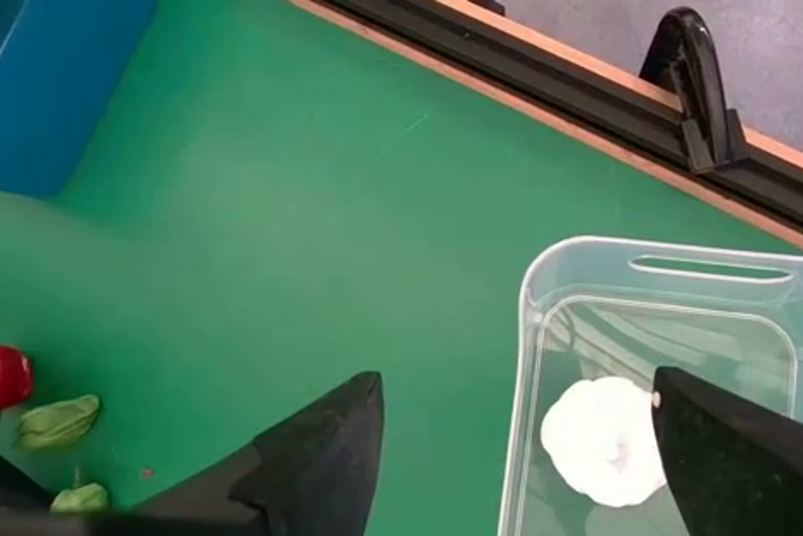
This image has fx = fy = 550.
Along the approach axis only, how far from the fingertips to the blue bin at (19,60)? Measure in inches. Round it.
around 7in
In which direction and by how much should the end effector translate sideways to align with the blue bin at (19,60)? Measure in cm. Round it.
22cm to the left
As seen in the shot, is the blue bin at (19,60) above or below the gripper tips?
above
